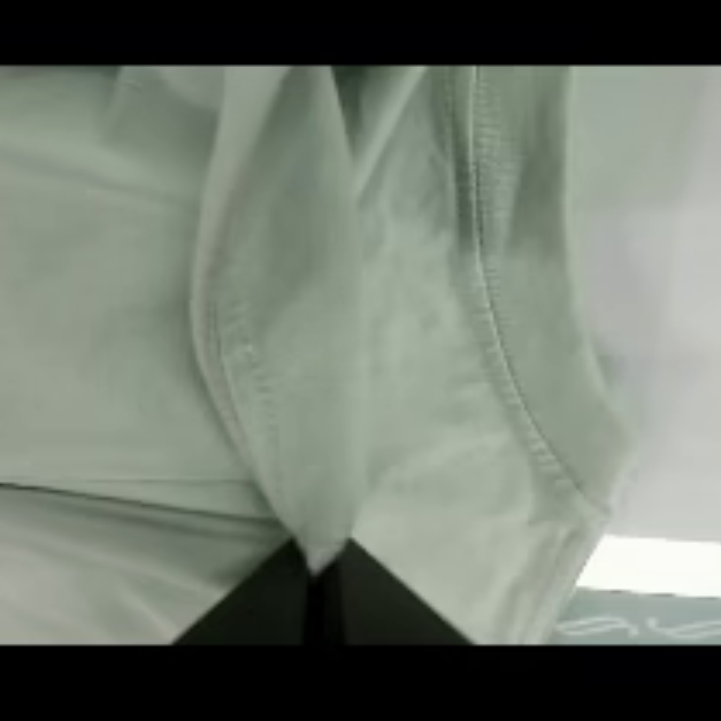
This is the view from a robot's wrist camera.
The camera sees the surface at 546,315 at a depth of 8.7 inches.
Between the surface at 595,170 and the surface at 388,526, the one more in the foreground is the surface at 595,170.
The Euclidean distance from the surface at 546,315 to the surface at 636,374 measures 1.2 inches.
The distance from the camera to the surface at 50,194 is 8.1 inches.
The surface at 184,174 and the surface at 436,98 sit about 2.6 inches from each other.
